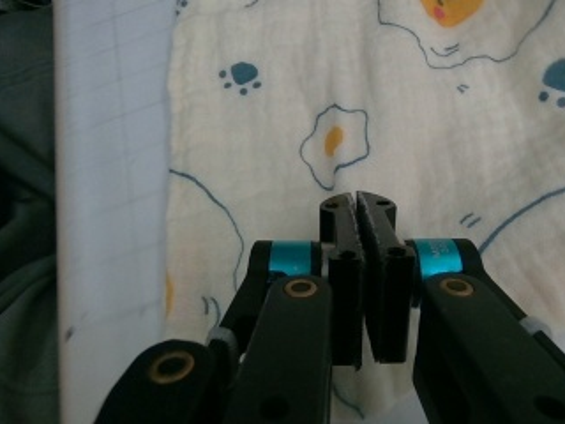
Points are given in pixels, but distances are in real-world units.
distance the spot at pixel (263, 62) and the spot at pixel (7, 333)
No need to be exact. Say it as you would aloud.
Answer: eight inches
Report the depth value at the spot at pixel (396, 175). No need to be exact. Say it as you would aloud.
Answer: five inches
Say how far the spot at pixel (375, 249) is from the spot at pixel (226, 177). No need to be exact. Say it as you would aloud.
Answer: three inches
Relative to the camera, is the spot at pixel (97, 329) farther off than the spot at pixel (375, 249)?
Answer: yes
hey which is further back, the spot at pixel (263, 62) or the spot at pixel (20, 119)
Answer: the spot at pixel (20, 119)
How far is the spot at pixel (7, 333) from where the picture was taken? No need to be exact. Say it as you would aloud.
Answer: nine inches
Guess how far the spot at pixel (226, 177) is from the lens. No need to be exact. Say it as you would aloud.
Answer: five inches
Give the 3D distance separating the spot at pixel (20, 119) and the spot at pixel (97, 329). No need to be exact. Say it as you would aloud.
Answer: nine inches
